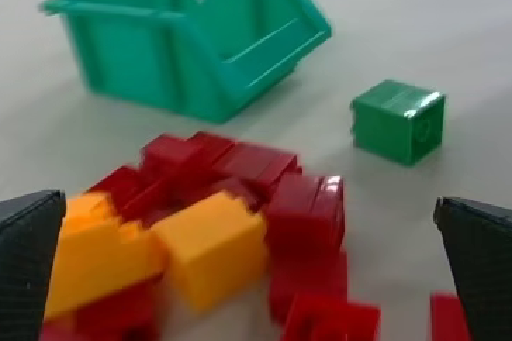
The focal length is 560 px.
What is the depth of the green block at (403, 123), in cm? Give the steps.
Physical span ≈ 4.6 cm
Endpoints: (353, 111), (442, 133)
Span in pixels = √((442 − 353)² + (133 − 111)²) = 92 px
Distance from the camera = focal length × physical span / span in pixels = 560 × 4.6 / 92 = 28.0 cm
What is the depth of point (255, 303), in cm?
21.7
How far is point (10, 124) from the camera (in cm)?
40.8
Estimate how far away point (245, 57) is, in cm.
33.7
